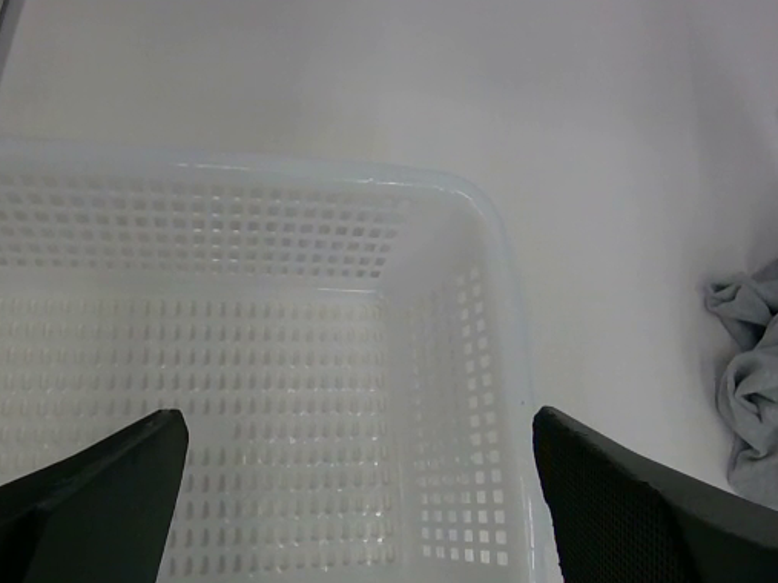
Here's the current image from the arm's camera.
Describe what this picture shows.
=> Two dark gripper fingers are held over an empty-looking white plastic basket with a grid of holes, on a pale surface with a crumpled grey cloth off to the right.
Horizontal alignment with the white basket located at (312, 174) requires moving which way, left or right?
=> Left.
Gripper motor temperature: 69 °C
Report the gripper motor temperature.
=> The gripper motor temperature is 69 °C.
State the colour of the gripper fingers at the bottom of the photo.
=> The gripper fingers are black.
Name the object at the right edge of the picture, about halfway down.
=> A crumpled cloth
